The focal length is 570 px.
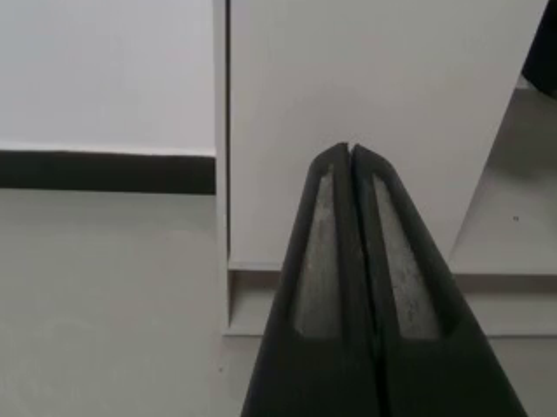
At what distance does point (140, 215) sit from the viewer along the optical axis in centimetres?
74.8

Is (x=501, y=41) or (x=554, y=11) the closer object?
(x=501, y=41)

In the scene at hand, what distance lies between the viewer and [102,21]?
62.7 cm

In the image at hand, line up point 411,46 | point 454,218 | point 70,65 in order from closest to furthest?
point 411,46 < point 454,218 < point 70,65

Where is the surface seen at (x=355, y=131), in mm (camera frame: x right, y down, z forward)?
(59, -60, 436)

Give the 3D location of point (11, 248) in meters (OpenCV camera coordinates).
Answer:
(-0.323, 0.047, 0.707)

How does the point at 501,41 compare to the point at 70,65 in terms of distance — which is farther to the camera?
the point at 70,65

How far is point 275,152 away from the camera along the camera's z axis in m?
0.445

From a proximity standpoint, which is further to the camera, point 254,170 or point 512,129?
point 512,129

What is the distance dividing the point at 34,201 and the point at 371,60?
1.765 feet

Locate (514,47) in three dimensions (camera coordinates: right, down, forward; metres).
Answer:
(0.168, -0.115, 0.395)

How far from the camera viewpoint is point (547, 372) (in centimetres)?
63.8

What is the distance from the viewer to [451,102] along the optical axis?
0.425 m

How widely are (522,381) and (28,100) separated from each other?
0.657m

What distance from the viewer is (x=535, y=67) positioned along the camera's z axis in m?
0.484

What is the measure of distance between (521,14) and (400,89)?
95 millimetres

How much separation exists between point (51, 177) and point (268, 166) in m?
0.419

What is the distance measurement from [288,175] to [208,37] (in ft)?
0.842

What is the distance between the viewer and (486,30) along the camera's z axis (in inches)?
15.12

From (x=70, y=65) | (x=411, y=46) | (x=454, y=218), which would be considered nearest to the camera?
(x=411, y=46)

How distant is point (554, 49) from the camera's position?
1.657 feet

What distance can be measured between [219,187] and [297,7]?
0.535 feet

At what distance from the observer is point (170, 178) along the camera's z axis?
76.5 cm
